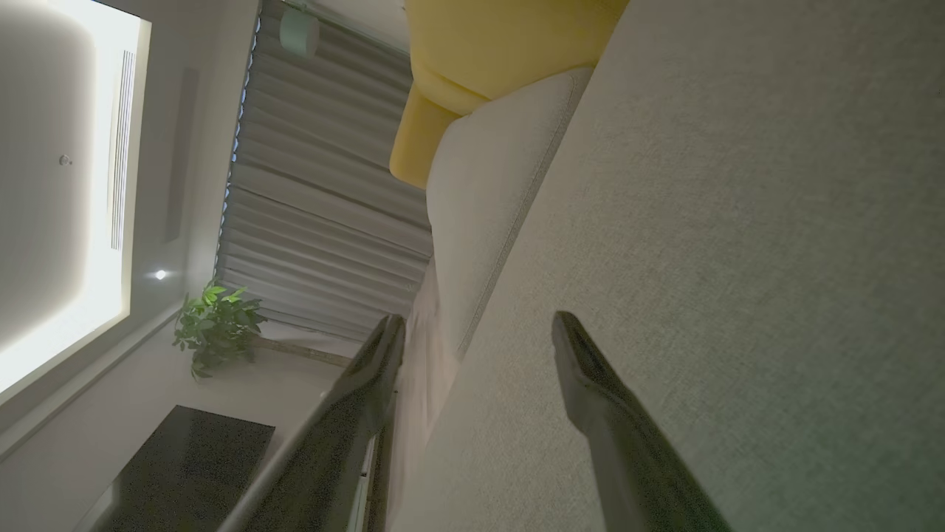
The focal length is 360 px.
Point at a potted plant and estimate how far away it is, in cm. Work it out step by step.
Location: (214, 325)
Edges: (200, 296), (240, 360)
Size in pixels = sqrt((240 - 200)**2 + (360 - 296)**2) = 75 px
Real size ~ 63.4 cm
Depth = focal length * real size / size in pixels = 360 * 63.4 / 75 = 304.3 cm
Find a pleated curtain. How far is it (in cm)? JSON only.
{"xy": [310, 207], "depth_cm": 358.4}
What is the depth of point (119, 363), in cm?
272.9
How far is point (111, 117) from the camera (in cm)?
212.7
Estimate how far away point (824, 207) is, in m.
0.127
